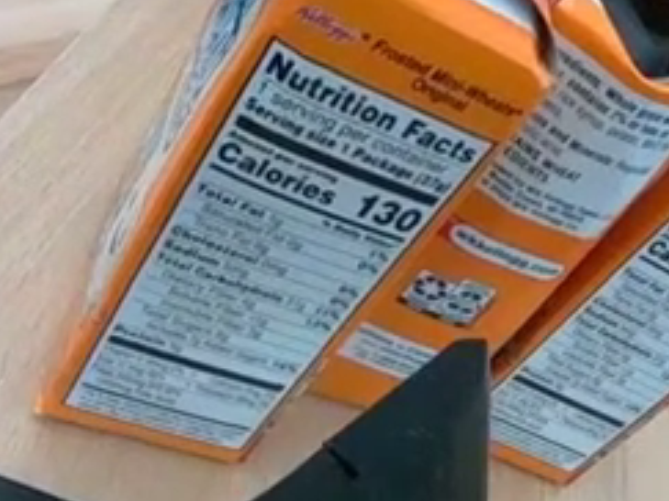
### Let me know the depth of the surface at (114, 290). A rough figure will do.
Roughly 16 cm

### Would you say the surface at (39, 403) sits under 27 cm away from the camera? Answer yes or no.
Yes

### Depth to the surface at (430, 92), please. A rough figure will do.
Roughly 13 cm

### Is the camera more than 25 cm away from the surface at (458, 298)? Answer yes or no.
No

